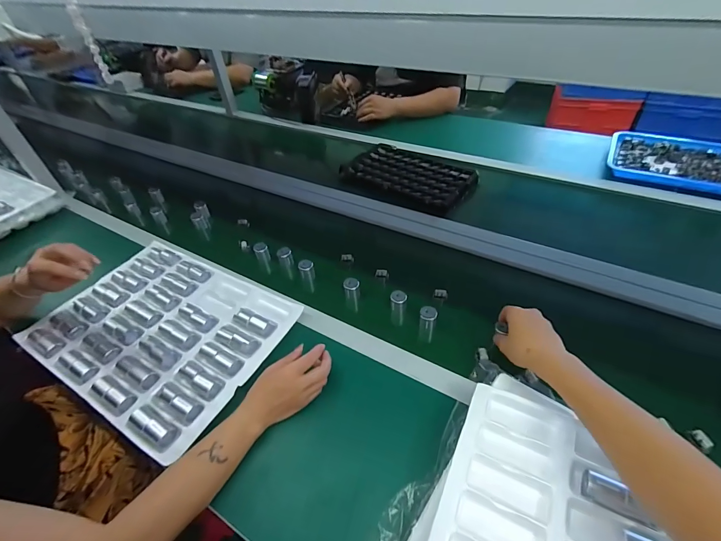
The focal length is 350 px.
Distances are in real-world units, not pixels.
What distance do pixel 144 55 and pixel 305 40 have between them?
0.82 metres

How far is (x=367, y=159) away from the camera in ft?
3.48

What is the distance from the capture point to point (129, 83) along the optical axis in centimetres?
165.9

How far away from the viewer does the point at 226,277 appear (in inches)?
29.76

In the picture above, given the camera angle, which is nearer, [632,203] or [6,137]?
[6,137]

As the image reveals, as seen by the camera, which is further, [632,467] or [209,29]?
[209,29]

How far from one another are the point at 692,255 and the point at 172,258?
144.3 cm

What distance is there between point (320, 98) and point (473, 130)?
0.61m

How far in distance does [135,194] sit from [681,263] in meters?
1.63

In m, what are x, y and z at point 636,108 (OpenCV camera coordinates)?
(1.720, -1.012, 2.176)

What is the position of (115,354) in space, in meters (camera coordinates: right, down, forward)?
(-0.432, 0.147, 0.626)

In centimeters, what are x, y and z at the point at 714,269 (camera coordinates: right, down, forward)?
(103.9, -0.3, 102.6)

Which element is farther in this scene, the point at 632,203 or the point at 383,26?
the point at 383,26

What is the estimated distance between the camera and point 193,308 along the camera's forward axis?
2.239ft

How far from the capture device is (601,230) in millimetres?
1206

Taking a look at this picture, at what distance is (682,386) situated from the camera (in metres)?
0.58

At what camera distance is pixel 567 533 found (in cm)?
37.8

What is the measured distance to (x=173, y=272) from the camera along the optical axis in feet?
2.49

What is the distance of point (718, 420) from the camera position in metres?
0.52

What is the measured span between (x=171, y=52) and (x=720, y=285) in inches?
91.78

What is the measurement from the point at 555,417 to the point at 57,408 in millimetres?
870

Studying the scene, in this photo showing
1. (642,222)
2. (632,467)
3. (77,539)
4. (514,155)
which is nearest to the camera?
(632,467)

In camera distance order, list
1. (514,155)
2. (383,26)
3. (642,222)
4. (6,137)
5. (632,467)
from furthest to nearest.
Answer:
(383,26), (514,155), (642,222), (6,137), (632,467)
